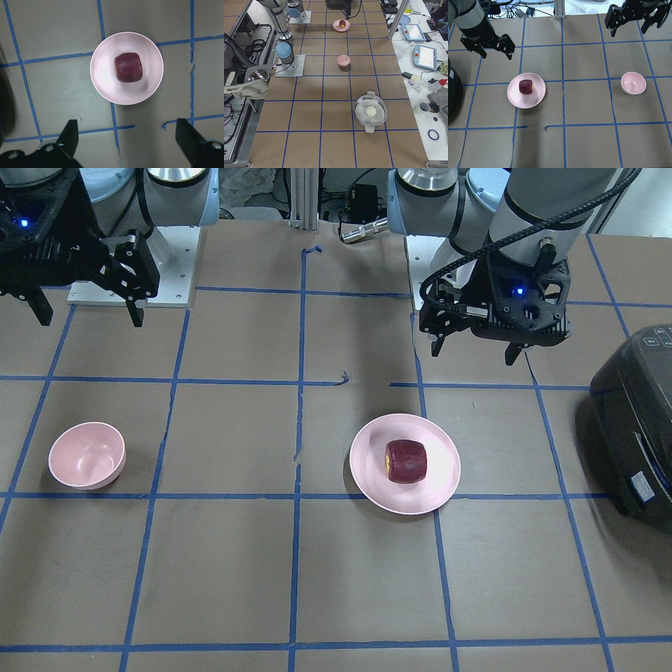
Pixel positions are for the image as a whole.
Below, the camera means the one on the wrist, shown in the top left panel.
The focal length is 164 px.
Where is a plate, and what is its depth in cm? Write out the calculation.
Position in the image: (102, 84)
Endpoints: (126, 31), (126, 105)
Size in pixels = 105 − 31 = 74 px
Physical size ≈ 19.3 cm
Distance from the camera = focal length × physical size / size in pixels = 164 × 19.3 / 74 = 42.8 cm
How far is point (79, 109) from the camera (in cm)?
48.4
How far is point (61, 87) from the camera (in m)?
0.47
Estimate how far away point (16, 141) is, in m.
0.51
